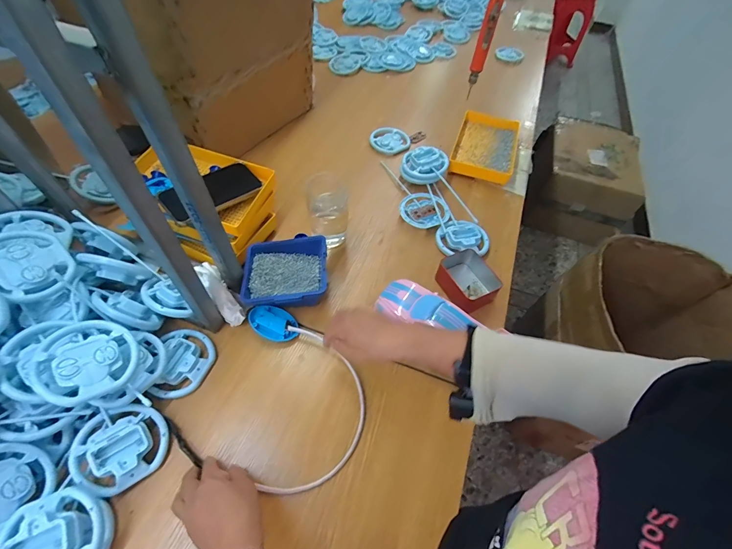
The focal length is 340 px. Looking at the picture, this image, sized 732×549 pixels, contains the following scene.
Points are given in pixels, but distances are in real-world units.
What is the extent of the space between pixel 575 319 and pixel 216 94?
0.968m

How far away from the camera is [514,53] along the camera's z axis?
990mm

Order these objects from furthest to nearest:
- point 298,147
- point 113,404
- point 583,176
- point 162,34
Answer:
point 583,176 → point 298,147 → point 162,34 → point 113,404

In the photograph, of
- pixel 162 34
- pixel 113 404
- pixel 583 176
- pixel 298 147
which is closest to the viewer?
pixel 113 404

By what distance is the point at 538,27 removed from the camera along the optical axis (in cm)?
105.7

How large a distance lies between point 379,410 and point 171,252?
35.7 cm

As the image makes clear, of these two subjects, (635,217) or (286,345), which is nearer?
(286,345)

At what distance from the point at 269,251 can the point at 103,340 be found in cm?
26.4

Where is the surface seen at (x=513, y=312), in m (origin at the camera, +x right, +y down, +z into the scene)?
(0.603, 0.155, 1.394)

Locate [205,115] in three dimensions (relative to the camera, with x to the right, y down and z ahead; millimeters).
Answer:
(-307, -304, 652)

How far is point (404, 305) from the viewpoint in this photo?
1.723ft

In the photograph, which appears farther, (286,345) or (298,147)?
(298,147)

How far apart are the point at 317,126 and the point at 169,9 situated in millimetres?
459

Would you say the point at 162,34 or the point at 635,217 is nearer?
the point at 162,34

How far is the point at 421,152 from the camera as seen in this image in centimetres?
74.1

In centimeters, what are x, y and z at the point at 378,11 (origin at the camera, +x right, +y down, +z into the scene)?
(4.5, -90.4, 117.3)

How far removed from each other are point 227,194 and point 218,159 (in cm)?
6.5

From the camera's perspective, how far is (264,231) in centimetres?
65.4

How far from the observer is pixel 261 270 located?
0.578m

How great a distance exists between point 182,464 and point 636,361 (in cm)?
53.3

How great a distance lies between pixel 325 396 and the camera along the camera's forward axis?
530mm

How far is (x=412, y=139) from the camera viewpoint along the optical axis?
0.855 m

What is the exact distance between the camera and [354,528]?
17.00 inches
